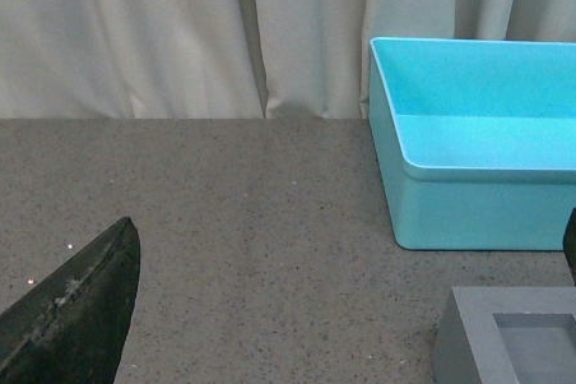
**What lateral offset do the fingertips have to make up to be aligned with the square-recess gray cube at (520,365) (cm)?**
11.8 cm right

**Up or down in my own frame, to aim at the square-recess gray cube at (520,365)?**
down

**how far in front of the tool tip is the square-recess gray cube at (520,365), along the approach
(in cm)**
about 10.5 cm

